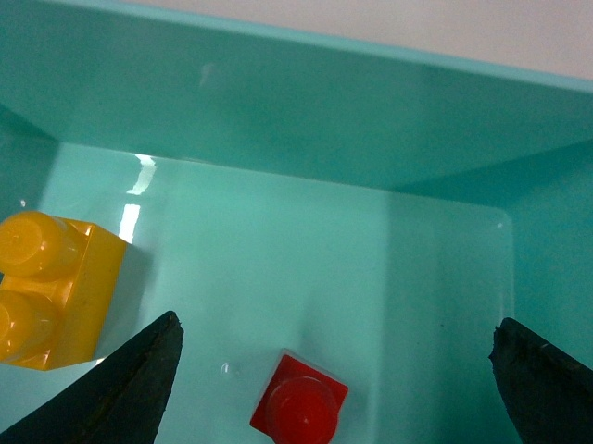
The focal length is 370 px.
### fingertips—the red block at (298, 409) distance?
The red block at (298, 409) is 5.1 centimeters away.

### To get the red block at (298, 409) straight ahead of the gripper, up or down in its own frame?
Shift down.

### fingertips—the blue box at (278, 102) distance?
The blue box at (278, 102) is 8.5 centimeters away.

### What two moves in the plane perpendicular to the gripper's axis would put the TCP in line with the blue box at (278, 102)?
Shift 1.9 centimeters left and 4.2 centimeters up.

